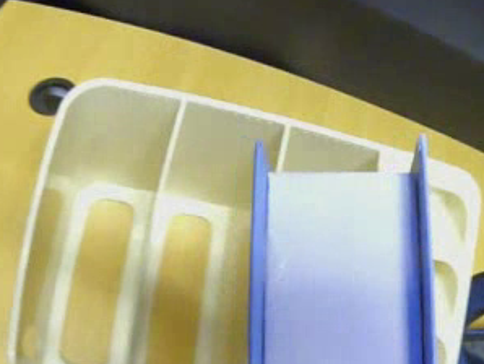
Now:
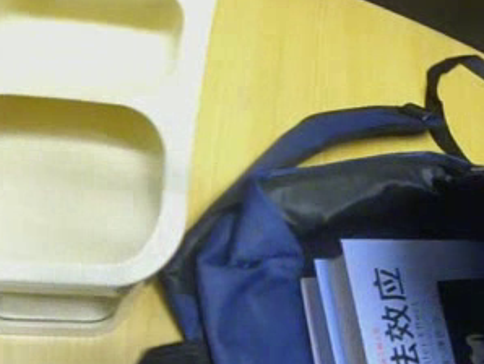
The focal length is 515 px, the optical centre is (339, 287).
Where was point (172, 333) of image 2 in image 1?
out of view
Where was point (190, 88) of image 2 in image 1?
[461, 323]
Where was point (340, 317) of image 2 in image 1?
out of view
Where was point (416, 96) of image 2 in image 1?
out of view
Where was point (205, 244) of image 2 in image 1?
out of view
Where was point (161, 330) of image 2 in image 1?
out of view
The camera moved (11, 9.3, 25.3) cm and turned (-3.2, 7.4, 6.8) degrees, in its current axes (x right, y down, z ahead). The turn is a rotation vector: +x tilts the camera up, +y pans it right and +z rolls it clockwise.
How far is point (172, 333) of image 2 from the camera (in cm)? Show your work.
Same point in image 1: out of view, so can't triangulate
Depth: about 29.9 cm
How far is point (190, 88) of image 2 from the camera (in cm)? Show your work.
Same point in image 1: (461, 323)
Lens distortion: too large to triangulate
Depth: about 18.9 cm
